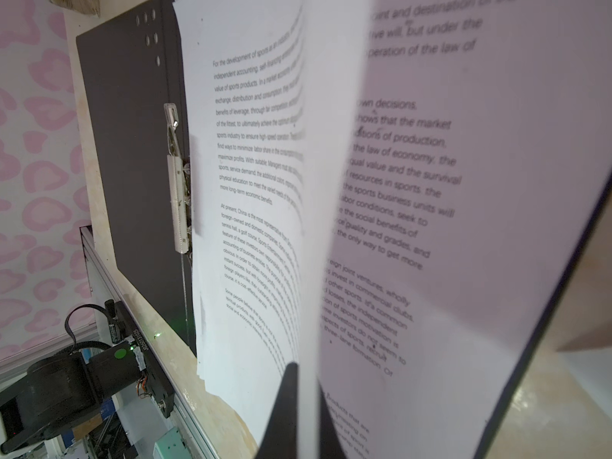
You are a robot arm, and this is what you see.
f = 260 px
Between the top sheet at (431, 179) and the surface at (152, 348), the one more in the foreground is the top sheet at (431, 179).
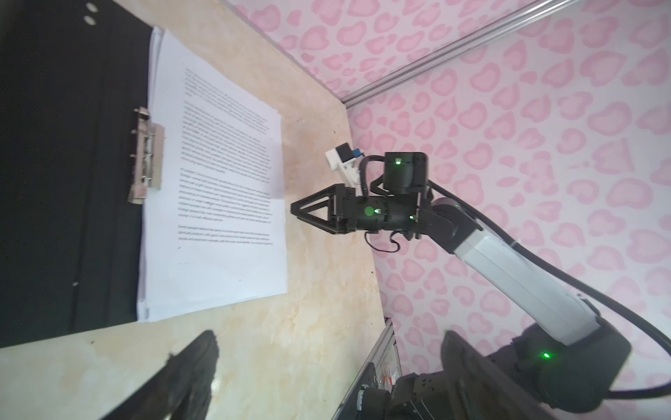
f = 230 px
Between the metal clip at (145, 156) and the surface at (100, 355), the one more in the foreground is the surface at (100, 355).
